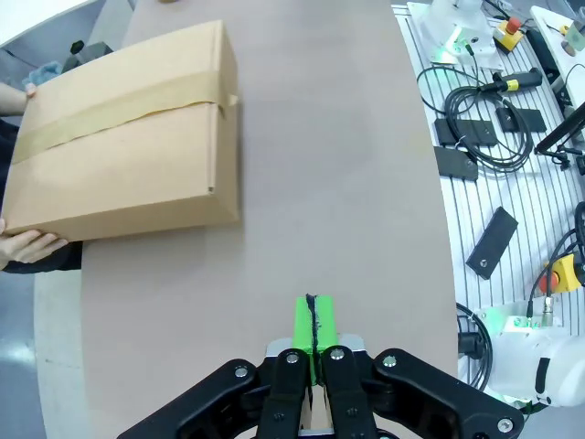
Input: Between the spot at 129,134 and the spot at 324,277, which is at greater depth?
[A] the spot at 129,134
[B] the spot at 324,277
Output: B
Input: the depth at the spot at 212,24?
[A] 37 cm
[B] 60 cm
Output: A
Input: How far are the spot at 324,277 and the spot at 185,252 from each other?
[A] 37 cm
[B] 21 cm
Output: B
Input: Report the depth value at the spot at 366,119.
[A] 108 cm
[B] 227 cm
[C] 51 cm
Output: C
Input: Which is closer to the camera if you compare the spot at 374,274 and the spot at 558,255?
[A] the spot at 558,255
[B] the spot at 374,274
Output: B
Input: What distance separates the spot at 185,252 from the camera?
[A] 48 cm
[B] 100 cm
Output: A
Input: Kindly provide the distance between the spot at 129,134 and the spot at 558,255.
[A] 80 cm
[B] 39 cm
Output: A
